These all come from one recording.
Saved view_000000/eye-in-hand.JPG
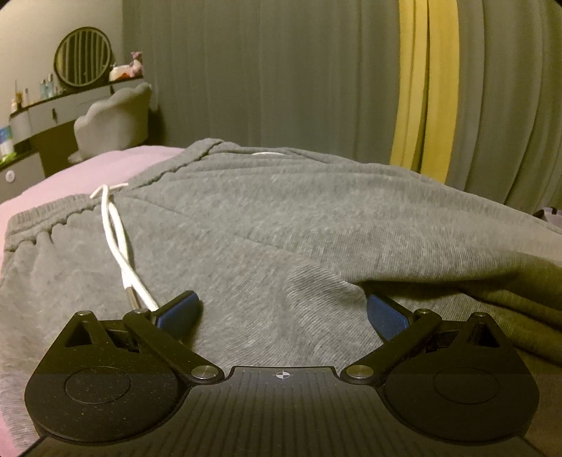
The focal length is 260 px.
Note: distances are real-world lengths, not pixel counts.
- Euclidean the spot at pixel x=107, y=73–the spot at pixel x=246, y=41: 1.134 m
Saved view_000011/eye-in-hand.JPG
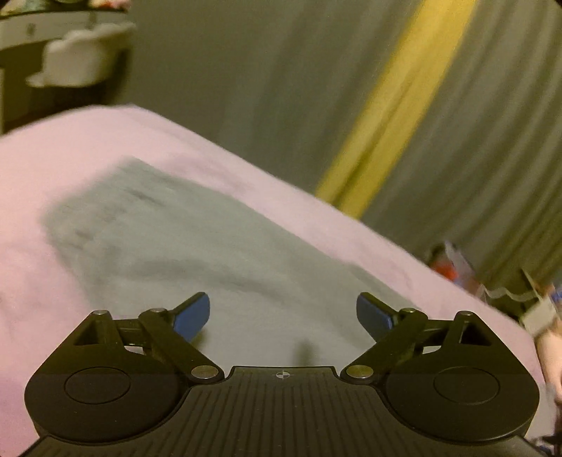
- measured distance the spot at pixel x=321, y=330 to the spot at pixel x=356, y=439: 0.201 m
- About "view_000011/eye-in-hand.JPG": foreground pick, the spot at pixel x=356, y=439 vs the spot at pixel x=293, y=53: the spot at pixel x=356, y=439
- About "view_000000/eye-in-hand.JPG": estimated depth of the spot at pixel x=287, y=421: 0.045 m
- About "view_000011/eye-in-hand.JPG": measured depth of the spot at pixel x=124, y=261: 0.196 m
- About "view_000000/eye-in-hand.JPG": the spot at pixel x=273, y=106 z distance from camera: 1.004 m
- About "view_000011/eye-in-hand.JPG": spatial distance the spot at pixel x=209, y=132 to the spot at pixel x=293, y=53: 0.526 m
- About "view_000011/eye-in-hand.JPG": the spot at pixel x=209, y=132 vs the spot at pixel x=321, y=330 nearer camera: the spot at pixel x=321, y=330
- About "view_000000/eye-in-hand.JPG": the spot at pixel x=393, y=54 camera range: 0.723 m
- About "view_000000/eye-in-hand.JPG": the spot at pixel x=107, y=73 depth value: 1.231 m
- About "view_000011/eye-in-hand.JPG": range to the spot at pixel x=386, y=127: 0.997 m
